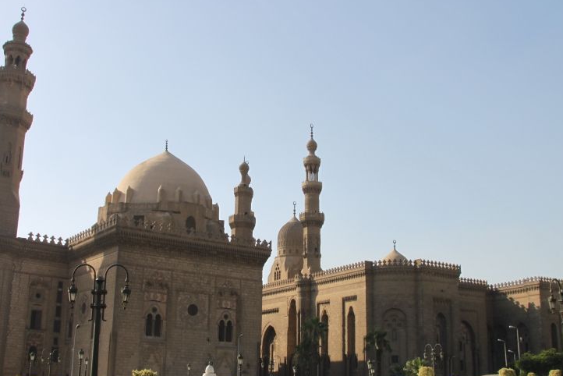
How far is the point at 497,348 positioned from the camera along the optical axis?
190 feet

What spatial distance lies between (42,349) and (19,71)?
17.4 metres

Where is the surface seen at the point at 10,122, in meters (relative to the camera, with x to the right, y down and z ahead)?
(-16.82, -4.09, 42.66)

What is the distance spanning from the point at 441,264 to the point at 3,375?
31716mm

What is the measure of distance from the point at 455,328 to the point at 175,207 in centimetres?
2329

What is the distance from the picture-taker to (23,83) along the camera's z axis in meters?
43.6

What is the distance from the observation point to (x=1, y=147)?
138 feet

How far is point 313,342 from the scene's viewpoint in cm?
5286

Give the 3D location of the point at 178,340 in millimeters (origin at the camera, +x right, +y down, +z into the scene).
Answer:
(-5847, 8700, 39417)

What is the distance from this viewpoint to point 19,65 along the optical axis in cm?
4413

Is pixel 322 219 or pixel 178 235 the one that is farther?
pixel 322 219

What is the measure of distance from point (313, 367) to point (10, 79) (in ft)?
100

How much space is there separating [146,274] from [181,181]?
9111mm

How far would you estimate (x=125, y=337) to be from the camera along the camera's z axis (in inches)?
1459

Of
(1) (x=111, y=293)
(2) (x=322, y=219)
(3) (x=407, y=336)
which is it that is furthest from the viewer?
(2) (x=322, y=219)

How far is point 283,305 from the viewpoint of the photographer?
59.7m

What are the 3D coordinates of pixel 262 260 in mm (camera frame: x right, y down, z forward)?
(-1203, 4581, 43672)

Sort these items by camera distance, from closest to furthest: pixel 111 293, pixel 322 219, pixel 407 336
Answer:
pixel 111 293
pixel 407 336
pixel 322 219

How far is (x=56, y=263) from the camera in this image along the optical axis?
4218cm

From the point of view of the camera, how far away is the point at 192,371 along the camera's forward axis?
39.2 m

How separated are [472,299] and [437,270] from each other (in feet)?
21.6
